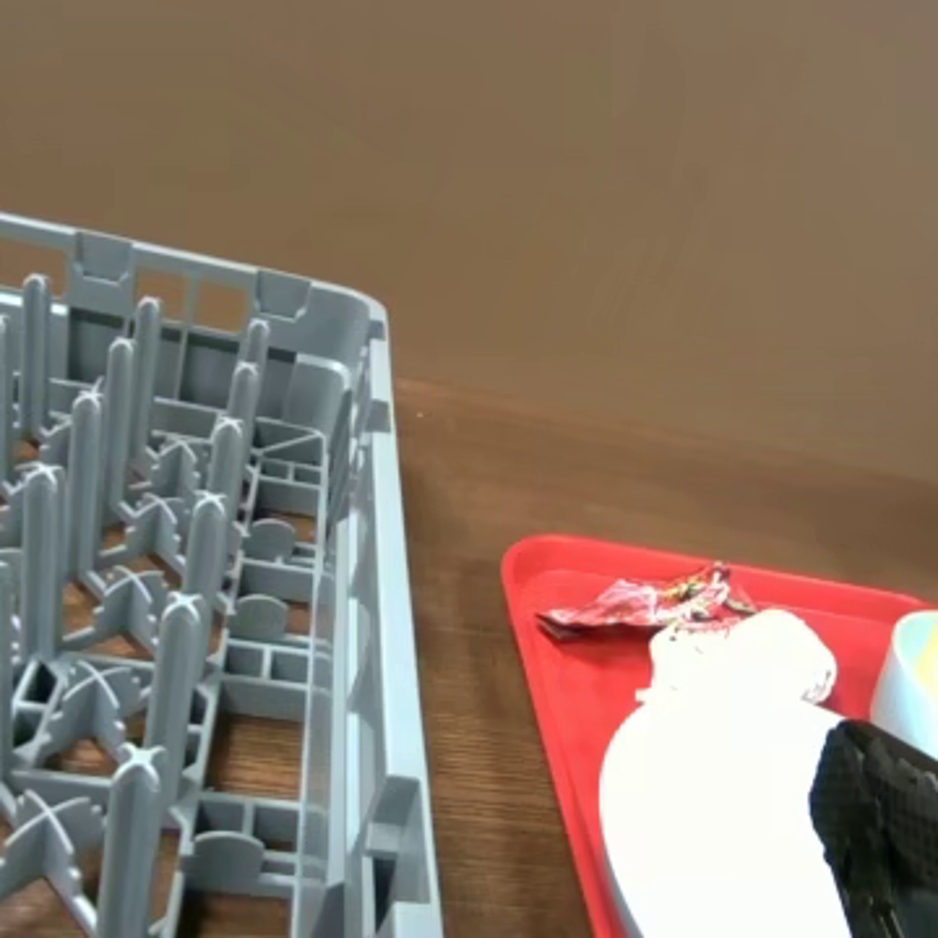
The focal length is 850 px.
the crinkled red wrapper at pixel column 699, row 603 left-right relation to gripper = right
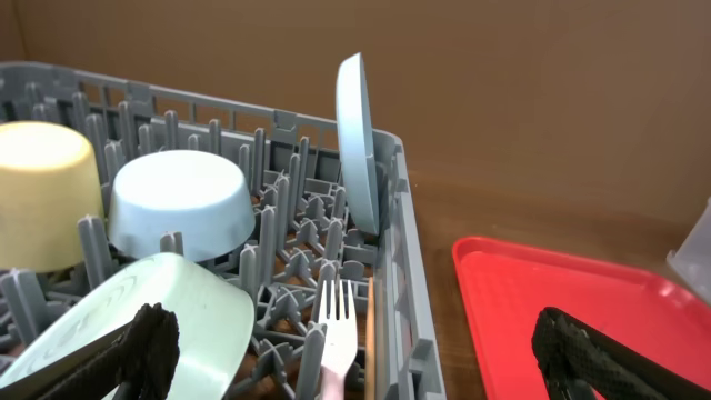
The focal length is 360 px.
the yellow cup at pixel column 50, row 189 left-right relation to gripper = left
